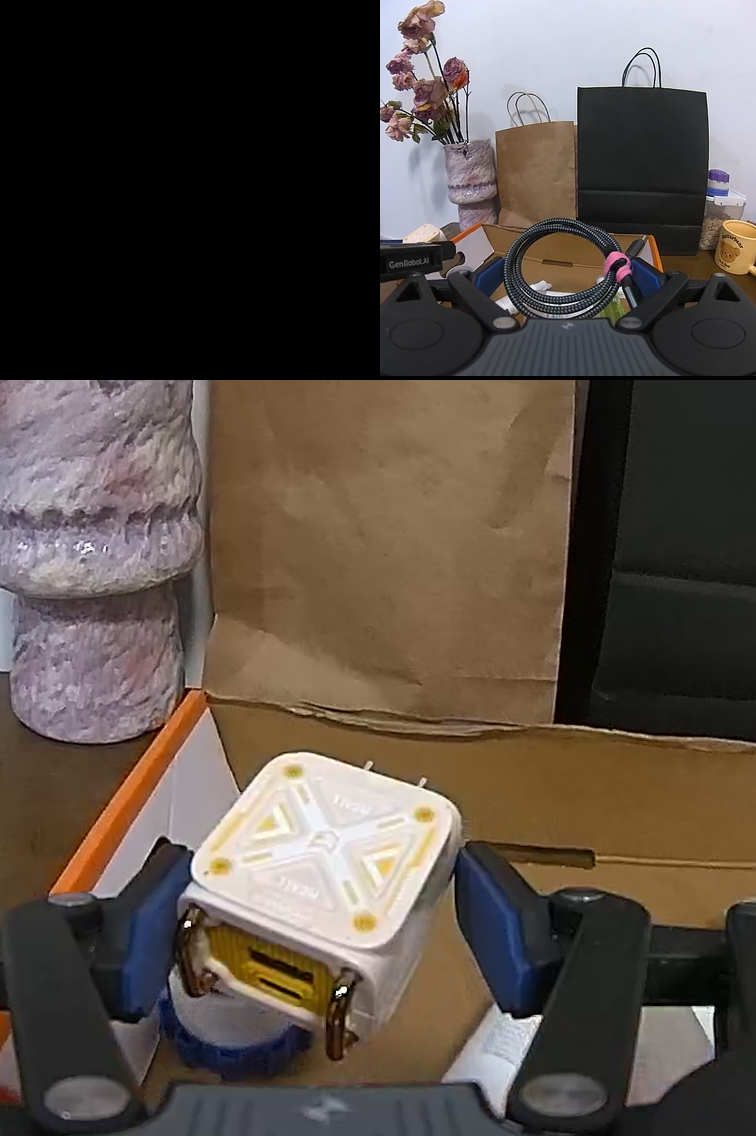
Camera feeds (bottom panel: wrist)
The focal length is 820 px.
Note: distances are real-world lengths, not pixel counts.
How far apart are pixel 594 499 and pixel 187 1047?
339 millimetres

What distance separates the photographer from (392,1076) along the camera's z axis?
0.892ft

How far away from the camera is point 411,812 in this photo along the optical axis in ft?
0.490

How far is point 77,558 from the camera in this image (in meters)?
0.387

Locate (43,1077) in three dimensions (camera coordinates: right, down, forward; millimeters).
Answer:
(-29, 29, 64)

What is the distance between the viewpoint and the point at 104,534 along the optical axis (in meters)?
0.389

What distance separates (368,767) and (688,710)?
0.590 ft

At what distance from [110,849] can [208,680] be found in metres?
0.234

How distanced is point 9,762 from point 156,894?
13.85 inches

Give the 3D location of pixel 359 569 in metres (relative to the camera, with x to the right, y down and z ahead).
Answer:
(-0.010, -0.103, 0.441)

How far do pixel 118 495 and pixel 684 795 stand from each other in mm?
317

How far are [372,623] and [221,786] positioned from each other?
0.140m

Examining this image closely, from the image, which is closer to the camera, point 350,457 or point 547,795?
point 547,795

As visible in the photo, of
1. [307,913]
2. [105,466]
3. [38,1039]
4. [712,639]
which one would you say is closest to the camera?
[38,1039]

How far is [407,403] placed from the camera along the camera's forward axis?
0.405 meters

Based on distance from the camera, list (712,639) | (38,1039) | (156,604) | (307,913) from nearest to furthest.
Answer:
(38,1039)
(307,913)
(712,639)
(156,604)

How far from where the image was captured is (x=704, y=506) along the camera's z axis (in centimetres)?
37.2

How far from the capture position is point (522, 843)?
1.286 ft

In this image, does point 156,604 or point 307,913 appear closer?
point 307,913

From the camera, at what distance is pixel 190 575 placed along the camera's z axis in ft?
1.634

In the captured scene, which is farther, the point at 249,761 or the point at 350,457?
the point at 350,457

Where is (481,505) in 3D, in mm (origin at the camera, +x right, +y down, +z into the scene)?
(57, -134, 420)

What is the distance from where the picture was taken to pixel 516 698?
0.456 meters
